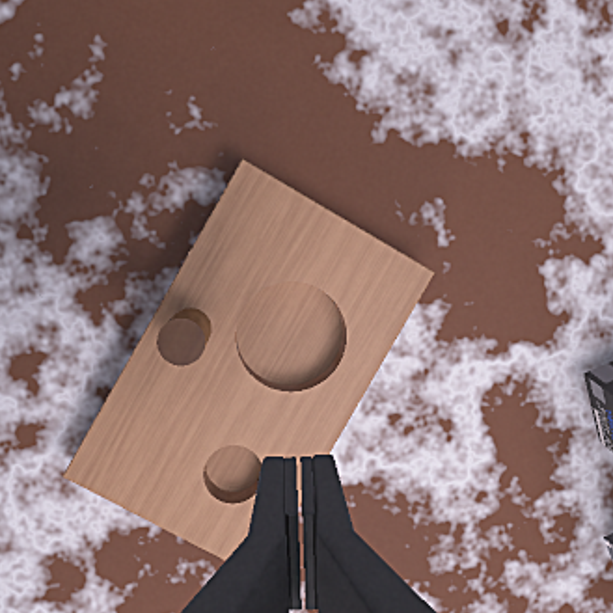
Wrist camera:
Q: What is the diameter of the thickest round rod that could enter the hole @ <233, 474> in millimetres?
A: 25
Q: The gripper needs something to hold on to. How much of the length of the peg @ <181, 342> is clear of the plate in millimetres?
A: 39
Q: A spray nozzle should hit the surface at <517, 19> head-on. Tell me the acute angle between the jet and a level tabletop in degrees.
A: 90
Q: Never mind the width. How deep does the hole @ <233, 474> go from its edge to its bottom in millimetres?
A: 14
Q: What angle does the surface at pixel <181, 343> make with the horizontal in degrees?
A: 0
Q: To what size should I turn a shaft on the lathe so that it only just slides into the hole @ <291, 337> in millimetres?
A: 46
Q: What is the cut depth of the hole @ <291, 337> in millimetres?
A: 13
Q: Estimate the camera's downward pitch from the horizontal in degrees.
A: 83
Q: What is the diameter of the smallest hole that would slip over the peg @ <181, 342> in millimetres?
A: 17
